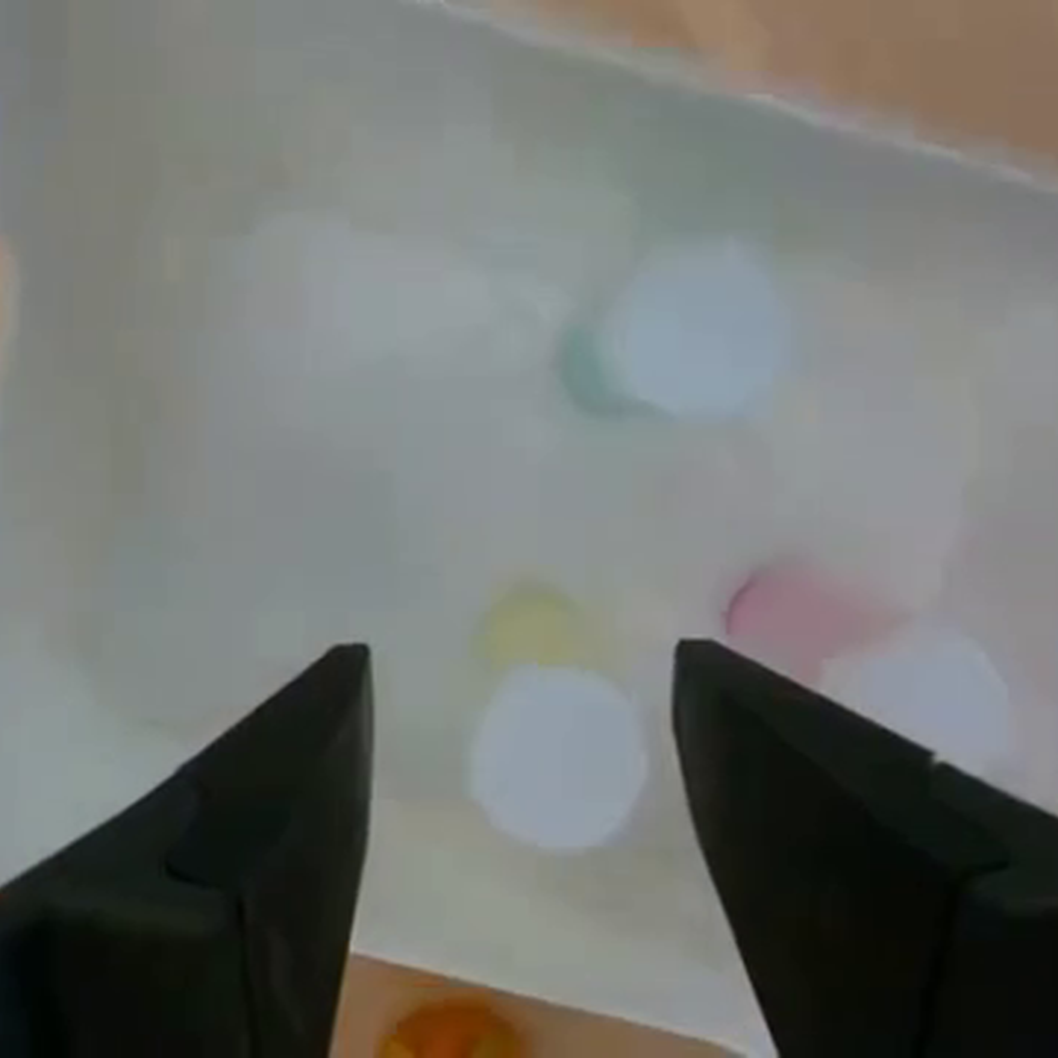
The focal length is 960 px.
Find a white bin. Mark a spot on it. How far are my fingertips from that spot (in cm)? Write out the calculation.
Where the fingertips would meet: at (531, 692), depth ≈ 10.9 cm
White bin: at (330, 201), depth ≈ 18.9 cm
Forward = object depth − fingertip depth = 18.9 − 10.9 = 8.0 cm
Right of the fingertips ≈ -3.2 cm
Down from the fingertips ≈ -8.4 cm
Total distance = √(forward² + right² + down²) = √(8.0² + (-3.2)² + (-8.4)²) = 12.0 cm
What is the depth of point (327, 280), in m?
0.19
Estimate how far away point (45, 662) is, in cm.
20.3
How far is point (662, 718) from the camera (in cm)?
20.1
